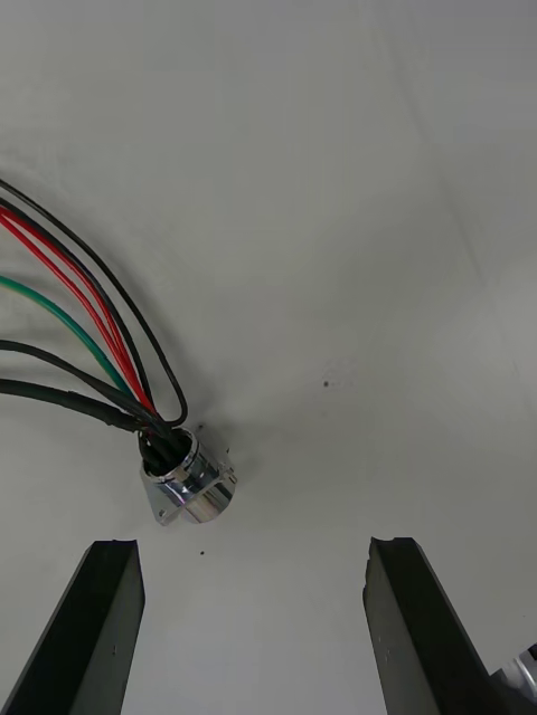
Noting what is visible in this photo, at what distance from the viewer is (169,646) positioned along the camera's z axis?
196 mm

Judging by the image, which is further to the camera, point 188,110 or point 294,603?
point 294,603

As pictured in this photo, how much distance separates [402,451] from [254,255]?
0.369 feet

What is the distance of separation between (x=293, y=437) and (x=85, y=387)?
0.287 ft

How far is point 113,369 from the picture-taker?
16.4 centimetres

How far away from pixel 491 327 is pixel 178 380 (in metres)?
0.143

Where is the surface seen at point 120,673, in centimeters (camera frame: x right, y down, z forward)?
(-3.3, 7.4, 10.1)

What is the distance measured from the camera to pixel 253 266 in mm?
174

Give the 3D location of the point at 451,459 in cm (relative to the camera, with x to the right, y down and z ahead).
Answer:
(9.0, 5.0, 21.0)

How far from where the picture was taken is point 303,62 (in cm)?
16.5

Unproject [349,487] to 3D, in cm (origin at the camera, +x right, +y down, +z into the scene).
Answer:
(3.9, 6.1, 20.1)

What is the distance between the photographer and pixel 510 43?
0.179 m

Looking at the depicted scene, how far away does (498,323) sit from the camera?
0.202 m

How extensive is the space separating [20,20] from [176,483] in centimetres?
16.7

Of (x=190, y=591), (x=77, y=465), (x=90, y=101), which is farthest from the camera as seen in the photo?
(x=190, y=591)

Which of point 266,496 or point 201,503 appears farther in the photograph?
point 266,496

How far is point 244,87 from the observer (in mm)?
162

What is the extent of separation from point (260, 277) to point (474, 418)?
123mm

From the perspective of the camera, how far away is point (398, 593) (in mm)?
99

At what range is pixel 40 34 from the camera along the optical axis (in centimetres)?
14.6

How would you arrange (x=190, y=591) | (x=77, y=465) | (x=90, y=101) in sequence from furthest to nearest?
(x=190, y=591)
(x=77, y=465)
(x=90, y=101)

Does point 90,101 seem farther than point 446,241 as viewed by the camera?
No

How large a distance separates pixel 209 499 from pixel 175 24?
176mm
